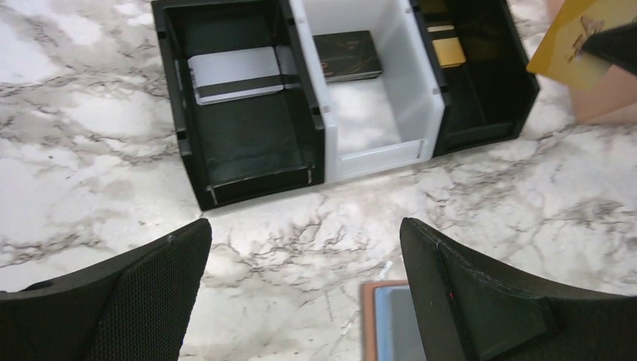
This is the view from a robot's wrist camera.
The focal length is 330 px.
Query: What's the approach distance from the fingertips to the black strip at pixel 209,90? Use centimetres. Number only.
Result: 21.6
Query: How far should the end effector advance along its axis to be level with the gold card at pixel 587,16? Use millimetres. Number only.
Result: 167
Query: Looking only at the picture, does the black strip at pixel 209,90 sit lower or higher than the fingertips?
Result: higher
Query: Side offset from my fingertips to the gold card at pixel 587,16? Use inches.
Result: right: 8.1
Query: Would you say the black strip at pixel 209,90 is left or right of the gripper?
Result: left
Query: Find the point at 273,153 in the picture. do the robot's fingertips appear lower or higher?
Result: lower
